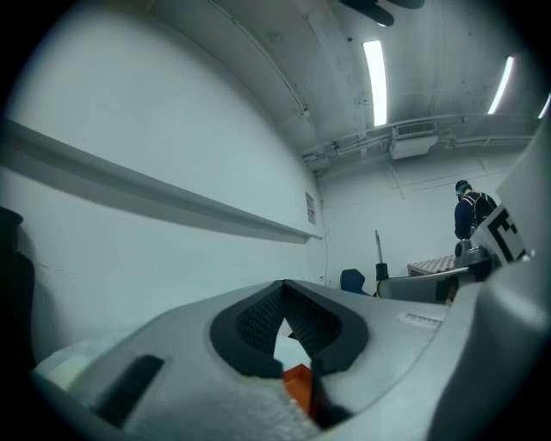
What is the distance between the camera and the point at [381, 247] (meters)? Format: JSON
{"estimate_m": 2.071}

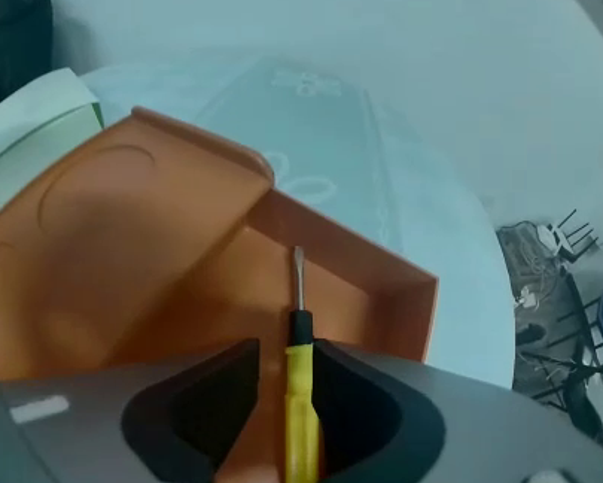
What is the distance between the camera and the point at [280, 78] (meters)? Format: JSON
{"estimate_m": 0.415}

